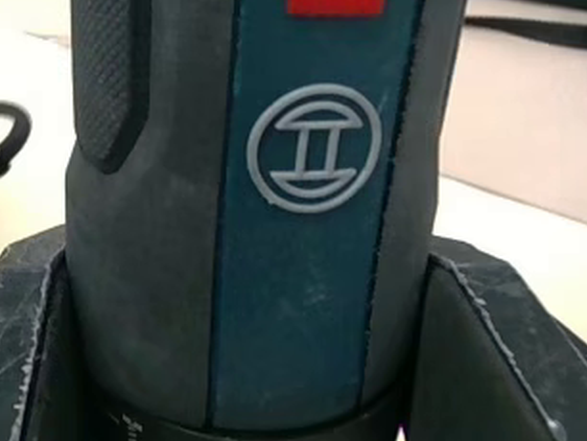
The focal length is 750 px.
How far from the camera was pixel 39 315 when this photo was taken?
68 mm

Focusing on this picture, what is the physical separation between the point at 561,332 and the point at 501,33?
1.549 feet

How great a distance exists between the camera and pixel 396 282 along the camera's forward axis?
0.247 feet

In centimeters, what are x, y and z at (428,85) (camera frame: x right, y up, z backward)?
(1.2, 1.2, -6.7)

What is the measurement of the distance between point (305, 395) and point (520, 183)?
12.51 inches

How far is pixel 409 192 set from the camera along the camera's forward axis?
0.233 feet

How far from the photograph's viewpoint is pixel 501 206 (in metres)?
0.354

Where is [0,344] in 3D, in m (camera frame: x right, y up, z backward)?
(-0.025, -0.011, -0.064)

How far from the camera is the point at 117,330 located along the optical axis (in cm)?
7.2

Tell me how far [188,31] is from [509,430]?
0.139 ft

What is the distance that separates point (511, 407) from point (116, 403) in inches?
1.46

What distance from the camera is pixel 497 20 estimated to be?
51.2 centimetres

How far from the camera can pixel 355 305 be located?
7.3 cm

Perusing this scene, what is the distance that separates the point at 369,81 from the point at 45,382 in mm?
37

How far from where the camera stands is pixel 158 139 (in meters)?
0.063

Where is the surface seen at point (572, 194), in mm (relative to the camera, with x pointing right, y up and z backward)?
(126, 13, -369)

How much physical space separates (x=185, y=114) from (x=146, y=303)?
1.9 cm

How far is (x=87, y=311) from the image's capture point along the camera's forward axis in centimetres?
7.4
